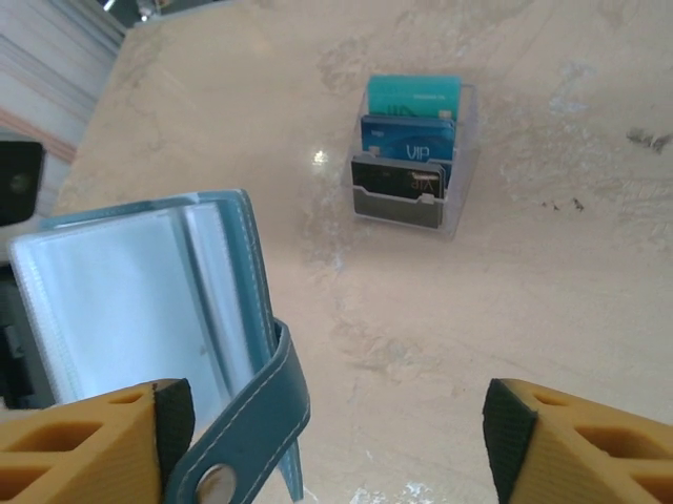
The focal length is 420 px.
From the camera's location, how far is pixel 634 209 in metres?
0.32

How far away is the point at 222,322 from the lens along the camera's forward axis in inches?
6.66

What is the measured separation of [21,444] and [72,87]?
86.3 centimetres

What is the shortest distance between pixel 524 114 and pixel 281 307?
0.30m

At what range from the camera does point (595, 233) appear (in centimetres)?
32.5

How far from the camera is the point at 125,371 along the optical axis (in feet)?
0.56

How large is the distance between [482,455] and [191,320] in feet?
0.83

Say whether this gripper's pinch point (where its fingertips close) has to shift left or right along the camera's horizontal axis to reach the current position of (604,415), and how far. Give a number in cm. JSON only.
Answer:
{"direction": "right", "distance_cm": 4.7}

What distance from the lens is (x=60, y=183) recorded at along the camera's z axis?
0.74 metres

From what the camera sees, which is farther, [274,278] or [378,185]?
[274,278]

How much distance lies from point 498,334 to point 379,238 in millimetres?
139

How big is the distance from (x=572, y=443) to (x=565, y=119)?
1.226ft

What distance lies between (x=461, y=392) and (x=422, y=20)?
15.85 inches

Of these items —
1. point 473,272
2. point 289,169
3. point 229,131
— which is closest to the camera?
point 473,272

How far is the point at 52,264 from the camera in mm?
159

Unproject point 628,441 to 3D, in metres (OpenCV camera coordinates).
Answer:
(0.050, 0.032, 0.069)

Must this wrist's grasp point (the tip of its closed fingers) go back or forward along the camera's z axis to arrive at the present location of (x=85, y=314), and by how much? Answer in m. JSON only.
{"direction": "forward", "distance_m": 0.071}

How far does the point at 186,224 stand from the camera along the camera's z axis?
164mm

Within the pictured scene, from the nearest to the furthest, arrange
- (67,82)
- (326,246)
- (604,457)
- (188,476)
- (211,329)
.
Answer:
(604,457), (188,476), (211,329), (326,246), (67,82)

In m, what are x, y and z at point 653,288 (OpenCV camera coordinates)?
(0.232, 0.028, 0.297)

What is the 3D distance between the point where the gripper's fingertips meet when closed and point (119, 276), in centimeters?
11.5

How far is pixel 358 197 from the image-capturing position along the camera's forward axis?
397 mm

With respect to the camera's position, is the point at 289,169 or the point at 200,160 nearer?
the point at 289,169

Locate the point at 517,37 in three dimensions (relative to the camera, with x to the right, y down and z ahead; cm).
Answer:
(18.4, -21.3, 41.1)

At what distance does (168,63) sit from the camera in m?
0.67

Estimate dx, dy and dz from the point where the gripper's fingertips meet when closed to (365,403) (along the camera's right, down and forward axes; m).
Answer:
(0.027, 0.100, 0.265)

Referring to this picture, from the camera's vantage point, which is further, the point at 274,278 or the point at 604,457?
the point at 274,278
